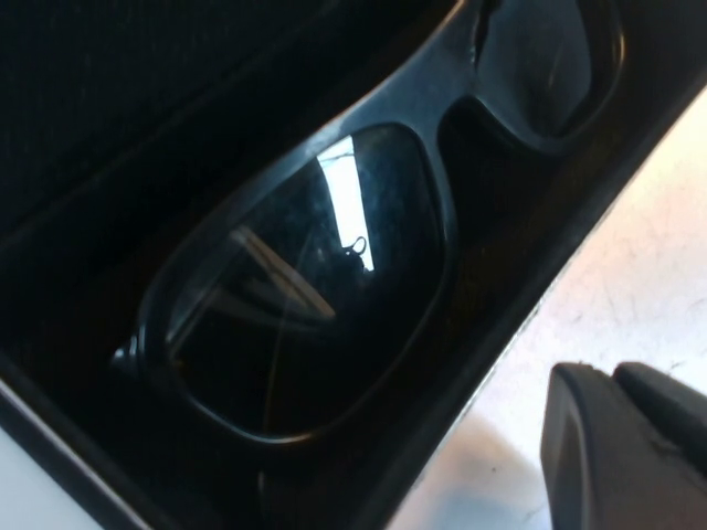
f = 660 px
pixel x=671, y=406 camera depth - 95 millimeters
pixel x=584, y=413 observed depth - 93 millimeters
pixel x=672, y=470 depth estimate - 78 millimeters
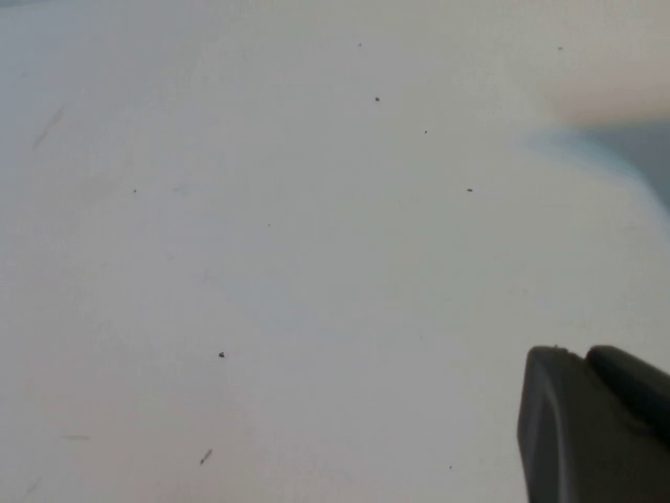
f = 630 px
pixel x=500, y=408 camera depth - 244 millimeters
pixel x=354, y=285 observed depth - 294 millimeters
pixel x=168, y=187 depth estimate - 355 millimeters
